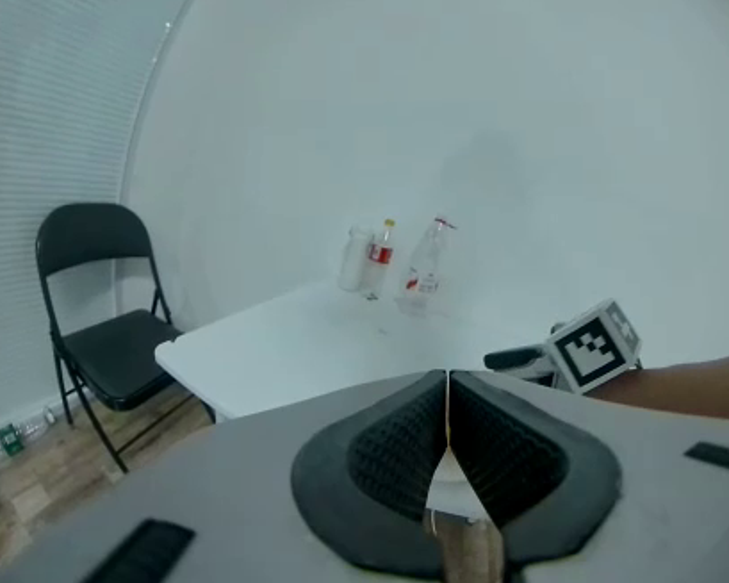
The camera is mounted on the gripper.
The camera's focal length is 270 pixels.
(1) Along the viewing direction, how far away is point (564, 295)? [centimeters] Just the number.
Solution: 67.7
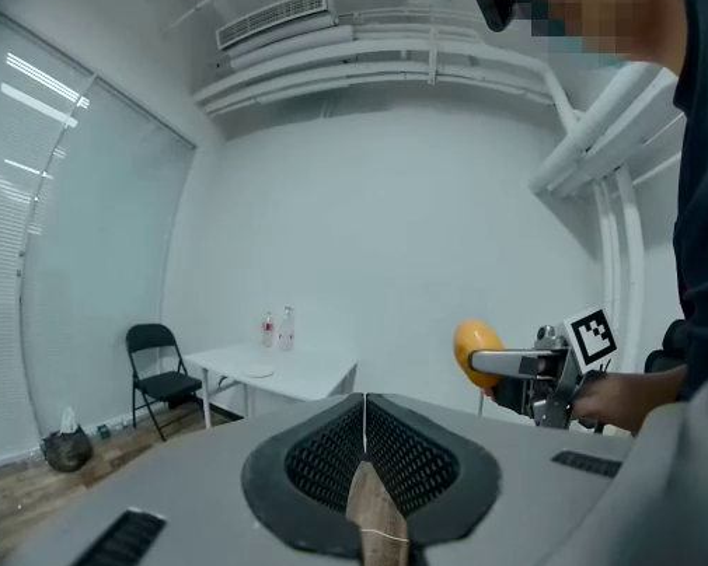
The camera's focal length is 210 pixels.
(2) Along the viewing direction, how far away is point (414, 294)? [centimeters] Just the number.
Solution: 128.3
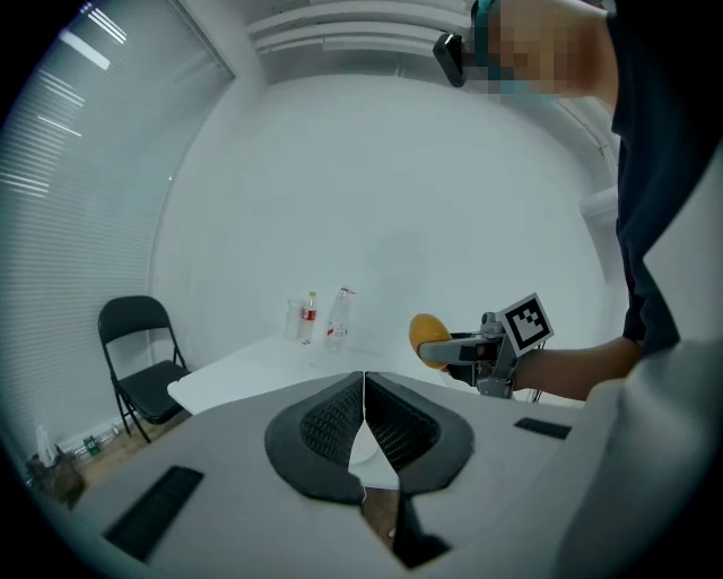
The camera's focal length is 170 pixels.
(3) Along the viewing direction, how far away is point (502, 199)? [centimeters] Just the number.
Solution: 74.1
